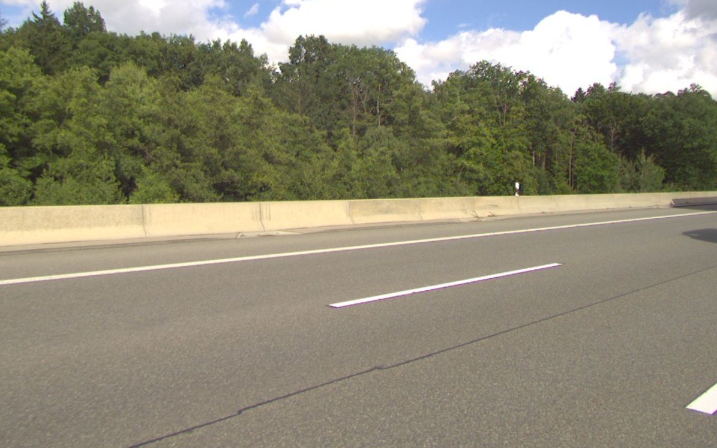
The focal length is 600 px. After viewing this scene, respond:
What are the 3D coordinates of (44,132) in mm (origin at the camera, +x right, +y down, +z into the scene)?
(-21313, -5891, 37743)

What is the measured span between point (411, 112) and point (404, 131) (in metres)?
2.26

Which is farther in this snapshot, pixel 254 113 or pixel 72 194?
pixel 254 113

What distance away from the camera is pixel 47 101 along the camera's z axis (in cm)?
4081

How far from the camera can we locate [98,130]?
35.8 metres

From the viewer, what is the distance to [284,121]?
2272 inches

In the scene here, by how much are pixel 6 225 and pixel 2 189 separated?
22746 millimetres

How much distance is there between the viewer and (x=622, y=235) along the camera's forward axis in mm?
17384

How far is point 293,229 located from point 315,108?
51.6 meters

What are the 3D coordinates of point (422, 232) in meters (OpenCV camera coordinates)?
(1.68, 0.21, 16.59)

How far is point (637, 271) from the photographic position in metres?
10.4

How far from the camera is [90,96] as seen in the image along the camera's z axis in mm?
35318

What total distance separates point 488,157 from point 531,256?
7110cm

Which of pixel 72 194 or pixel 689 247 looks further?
pixel 72 194

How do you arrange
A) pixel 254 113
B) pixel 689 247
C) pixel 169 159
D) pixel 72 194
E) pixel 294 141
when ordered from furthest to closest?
pixel 294 141 → pixel 254 113 → pixel 169 159 → pixel 72 194 → pixel 689 247

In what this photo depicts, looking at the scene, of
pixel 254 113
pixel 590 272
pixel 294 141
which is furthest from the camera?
pixel 294 141

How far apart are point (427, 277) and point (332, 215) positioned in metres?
8.80

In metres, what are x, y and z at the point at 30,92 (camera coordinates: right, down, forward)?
(-24.83, -9.54, 41.72)

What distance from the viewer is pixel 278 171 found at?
157 ft

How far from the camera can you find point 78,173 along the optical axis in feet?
117

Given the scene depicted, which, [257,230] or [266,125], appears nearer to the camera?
[257,230]

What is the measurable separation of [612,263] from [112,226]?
393 inches

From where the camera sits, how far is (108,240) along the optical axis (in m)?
12.0
